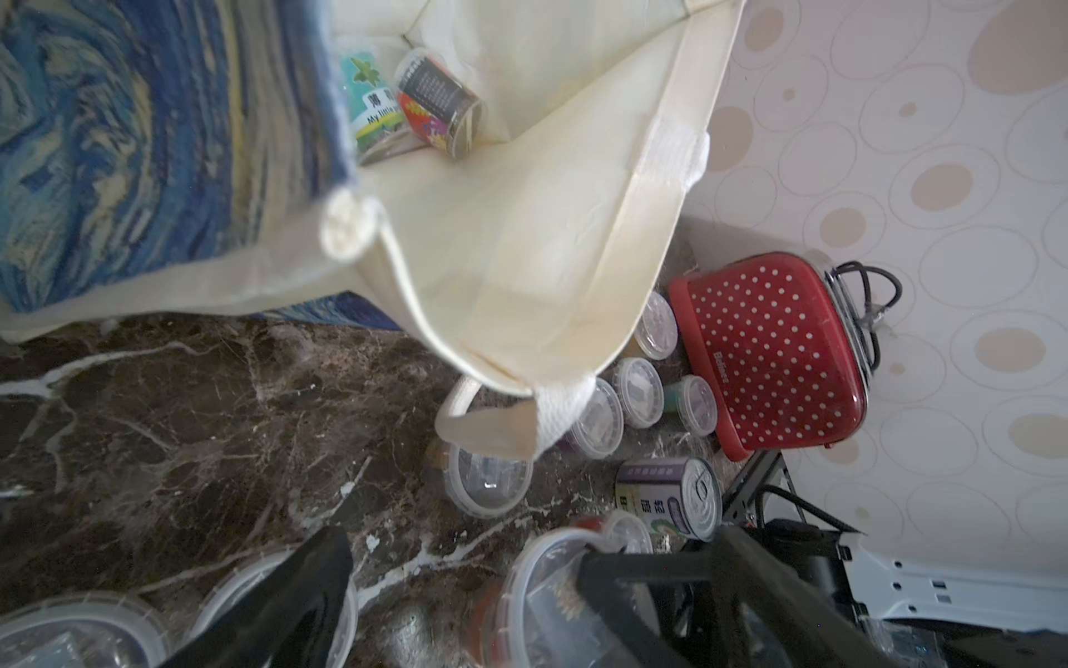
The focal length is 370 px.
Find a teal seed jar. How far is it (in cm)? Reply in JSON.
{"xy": [370, 98], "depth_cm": 28.0}
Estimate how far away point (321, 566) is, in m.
0.081
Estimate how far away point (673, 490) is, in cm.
36.5
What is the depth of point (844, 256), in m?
0.606
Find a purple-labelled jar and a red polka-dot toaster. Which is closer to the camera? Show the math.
Purple-labelled jar: pixel (670, 496), depth: about 36.6 cm
Red polka-dot toaster: pixel (774, 352), depth: about 49.4 cm
Compare the depths: 36.6 < 49.4
Closer to the camera: purple-labelled jar
